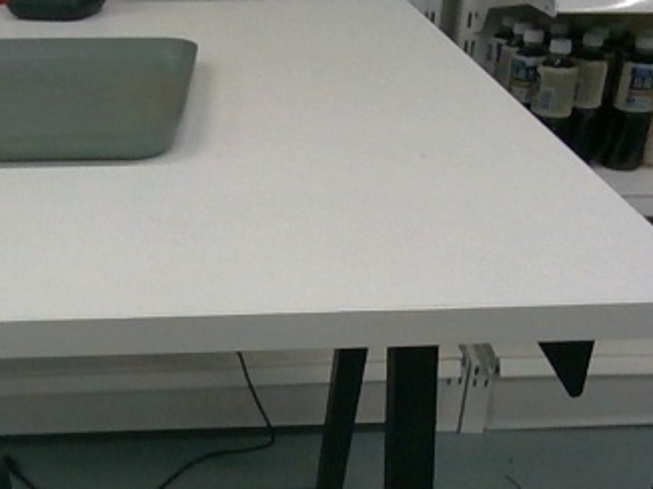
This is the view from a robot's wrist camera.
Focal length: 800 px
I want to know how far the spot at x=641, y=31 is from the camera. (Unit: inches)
approximately 52.7 inches
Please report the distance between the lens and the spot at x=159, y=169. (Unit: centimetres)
approximately 49.2 centimetres
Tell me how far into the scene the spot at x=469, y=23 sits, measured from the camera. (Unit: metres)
approximately 1.480 metres
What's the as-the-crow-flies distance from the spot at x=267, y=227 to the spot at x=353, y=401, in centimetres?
approximately 68.3 centimetres
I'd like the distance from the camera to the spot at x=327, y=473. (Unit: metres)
approximately 1.191 metres
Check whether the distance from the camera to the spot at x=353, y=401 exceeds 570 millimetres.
yes
